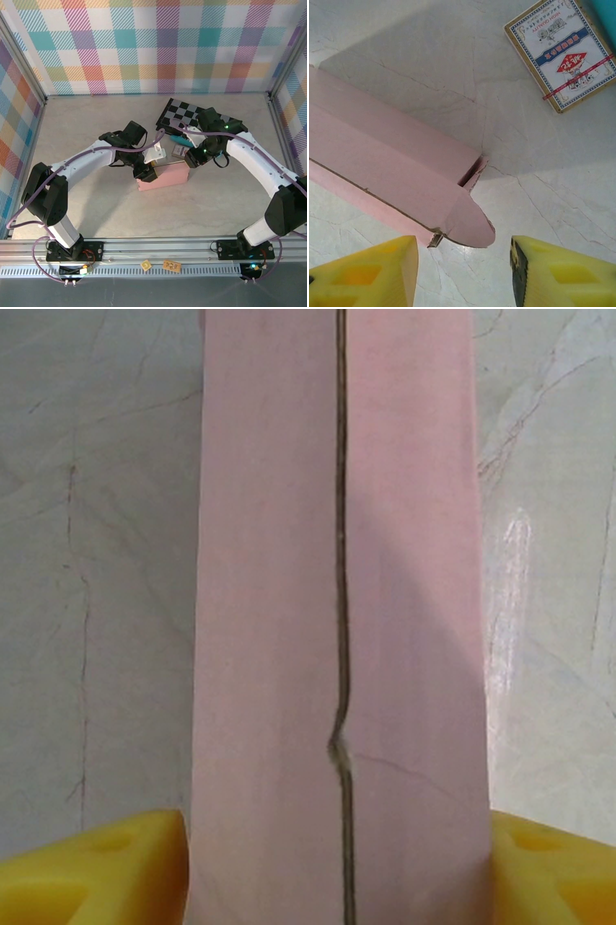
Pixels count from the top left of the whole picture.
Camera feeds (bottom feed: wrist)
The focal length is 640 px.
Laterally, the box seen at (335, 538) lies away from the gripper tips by 0.001 meters to the right.
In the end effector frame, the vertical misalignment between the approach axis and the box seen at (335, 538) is 0.048 meters up.
